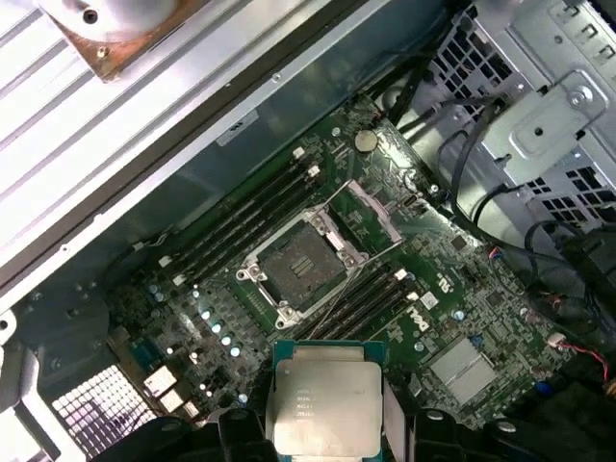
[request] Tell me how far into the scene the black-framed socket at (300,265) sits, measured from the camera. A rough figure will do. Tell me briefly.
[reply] It's about 34 cm away.
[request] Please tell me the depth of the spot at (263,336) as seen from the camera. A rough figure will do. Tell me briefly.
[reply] Close to 33 cm.
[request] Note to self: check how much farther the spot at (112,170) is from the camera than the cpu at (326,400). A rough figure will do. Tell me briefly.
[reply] It's 21 cm farther away.
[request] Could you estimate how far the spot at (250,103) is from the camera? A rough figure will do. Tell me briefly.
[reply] 19 cm, roughly.
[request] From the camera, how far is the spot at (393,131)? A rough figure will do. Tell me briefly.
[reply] I'd estimate 34 cm.
